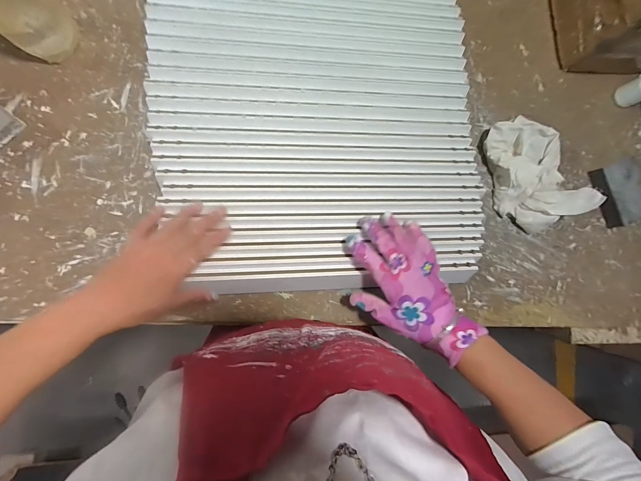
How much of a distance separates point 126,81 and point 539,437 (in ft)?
2.051

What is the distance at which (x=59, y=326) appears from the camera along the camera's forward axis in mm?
272

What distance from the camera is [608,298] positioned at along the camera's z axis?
0.498m

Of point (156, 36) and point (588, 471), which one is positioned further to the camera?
point (156, 36)

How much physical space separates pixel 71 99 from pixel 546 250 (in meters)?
0.731

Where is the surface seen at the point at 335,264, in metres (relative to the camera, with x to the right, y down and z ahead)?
(0.020, 0.033, 0.401)

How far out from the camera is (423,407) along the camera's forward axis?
21.2cm

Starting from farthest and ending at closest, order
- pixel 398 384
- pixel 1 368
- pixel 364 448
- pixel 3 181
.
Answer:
pixel 3 181
pixel 1 368
pixel 398 384
pixel 364 448

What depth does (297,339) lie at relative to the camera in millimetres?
301

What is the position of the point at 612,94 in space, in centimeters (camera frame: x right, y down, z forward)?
(51.9, -26.0, 53.3)

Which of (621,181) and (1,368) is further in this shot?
(621,181)

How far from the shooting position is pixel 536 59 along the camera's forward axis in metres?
0.510

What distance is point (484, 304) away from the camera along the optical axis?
0.460 metres

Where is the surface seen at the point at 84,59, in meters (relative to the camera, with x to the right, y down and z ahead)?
(-0.311, -0.238, 0.395)

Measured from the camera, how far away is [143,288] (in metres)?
0.310

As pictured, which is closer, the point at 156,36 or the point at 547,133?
the point at 156,36

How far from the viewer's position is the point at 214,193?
380 millimetres

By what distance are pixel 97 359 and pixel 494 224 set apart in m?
1.457

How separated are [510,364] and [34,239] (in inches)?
22.69

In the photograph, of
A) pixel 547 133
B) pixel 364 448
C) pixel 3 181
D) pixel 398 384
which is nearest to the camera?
pixel 364 448

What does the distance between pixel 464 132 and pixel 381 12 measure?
208 millimetres

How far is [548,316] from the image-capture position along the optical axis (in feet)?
1.575

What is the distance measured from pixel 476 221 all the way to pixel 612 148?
34.4 centimetres
